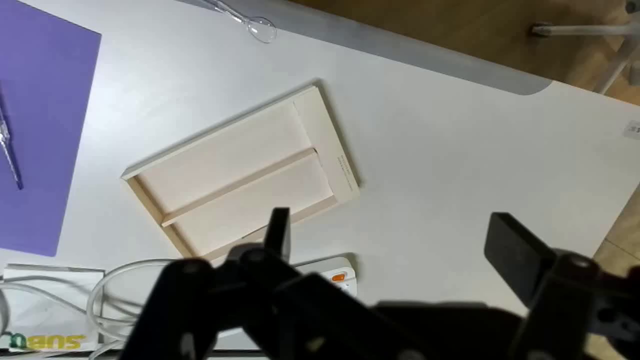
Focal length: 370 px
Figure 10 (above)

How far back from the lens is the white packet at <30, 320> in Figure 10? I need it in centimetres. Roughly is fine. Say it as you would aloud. Fifty-six centimetres
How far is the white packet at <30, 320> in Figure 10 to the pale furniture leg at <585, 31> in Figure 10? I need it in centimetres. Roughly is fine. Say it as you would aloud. One hundred seventy-six centimetres
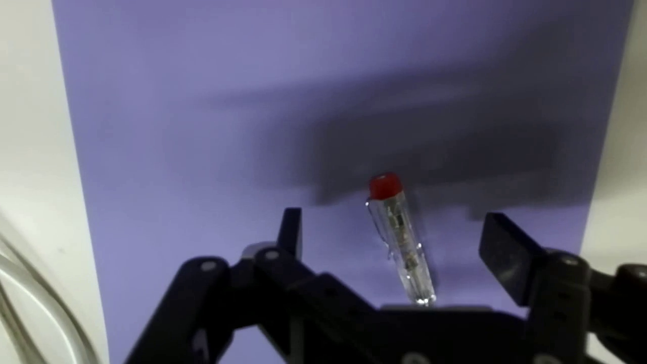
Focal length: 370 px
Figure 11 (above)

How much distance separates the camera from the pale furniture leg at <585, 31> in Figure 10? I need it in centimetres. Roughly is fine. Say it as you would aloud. One hundred thirty-three centimetres
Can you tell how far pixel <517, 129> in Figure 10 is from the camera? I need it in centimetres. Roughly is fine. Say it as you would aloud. Sixty-three centimetres
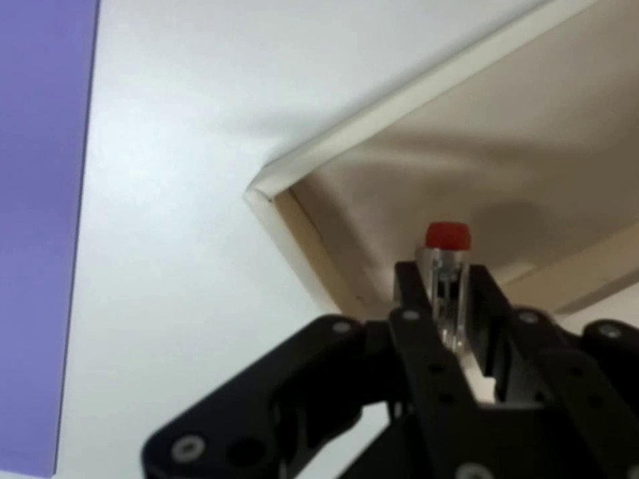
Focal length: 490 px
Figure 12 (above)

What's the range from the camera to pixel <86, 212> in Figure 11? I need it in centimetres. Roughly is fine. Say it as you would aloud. Twenty centimetres
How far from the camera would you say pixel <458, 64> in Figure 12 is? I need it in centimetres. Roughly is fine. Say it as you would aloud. Fifteen centimetres
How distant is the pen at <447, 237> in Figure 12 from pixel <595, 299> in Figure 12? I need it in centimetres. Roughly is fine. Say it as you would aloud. Seven centimetres
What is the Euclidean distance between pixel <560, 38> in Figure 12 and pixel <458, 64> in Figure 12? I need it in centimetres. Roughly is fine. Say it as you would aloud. Four centimetres
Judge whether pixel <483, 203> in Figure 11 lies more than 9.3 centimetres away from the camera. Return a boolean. True
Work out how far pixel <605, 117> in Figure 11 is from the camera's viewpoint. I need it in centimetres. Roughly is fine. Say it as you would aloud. Seventeen centimetres
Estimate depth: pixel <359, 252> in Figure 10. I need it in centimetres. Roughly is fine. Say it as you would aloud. Sixty-seven centimetres
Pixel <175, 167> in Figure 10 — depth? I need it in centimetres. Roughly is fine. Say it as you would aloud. Fifty-two centimetres
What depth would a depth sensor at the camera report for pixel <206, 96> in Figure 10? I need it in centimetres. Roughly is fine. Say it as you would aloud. Forty-nine centimetres
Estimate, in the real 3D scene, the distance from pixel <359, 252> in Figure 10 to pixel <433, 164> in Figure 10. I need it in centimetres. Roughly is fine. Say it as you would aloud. Twenty centimetres
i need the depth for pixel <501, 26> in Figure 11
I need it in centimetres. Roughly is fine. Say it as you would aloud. Seventeen centimetres
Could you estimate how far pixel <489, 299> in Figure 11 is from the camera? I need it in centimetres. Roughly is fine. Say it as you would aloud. Twenty centimetres
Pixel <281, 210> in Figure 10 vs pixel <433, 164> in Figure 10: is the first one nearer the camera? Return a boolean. True
